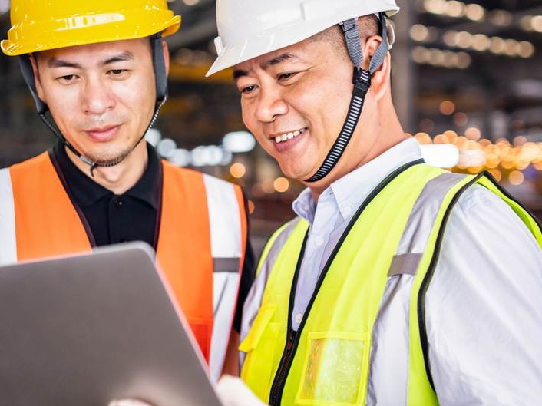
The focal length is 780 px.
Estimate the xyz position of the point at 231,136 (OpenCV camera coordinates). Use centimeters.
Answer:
(-169, -284, 3373)

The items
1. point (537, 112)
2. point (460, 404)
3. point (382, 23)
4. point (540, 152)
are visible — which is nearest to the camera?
point (460, 404)

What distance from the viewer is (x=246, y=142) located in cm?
3309

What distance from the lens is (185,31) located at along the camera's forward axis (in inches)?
674

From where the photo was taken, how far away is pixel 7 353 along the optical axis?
117cm

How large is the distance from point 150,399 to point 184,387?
0.09m

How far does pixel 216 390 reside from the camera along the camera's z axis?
1.03 meters

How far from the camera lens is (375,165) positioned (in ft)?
5.09

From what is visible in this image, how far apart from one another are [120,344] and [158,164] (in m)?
0.99

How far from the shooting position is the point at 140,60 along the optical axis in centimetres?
187

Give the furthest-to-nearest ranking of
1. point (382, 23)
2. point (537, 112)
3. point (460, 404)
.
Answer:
point (537, 112), point (382, 23), point (460, 404)

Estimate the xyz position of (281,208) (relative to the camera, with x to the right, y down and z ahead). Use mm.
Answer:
(131, 68, 9643)

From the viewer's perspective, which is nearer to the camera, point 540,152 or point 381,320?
point 381,320

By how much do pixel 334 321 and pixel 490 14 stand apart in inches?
891

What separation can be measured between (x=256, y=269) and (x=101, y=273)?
102 centimetres

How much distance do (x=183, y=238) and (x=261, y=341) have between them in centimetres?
41

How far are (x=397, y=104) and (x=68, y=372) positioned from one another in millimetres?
11687

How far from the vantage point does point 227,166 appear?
13.5 m

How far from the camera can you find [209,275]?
6.27 feet

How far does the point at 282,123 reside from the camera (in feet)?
5.06

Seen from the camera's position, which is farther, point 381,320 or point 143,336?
point 381,320

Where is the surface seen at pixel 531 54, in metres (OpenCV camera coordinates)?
(9.06, -5.18, 26.72)

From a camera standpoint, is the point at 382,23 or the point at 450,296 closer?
the point at 450,296
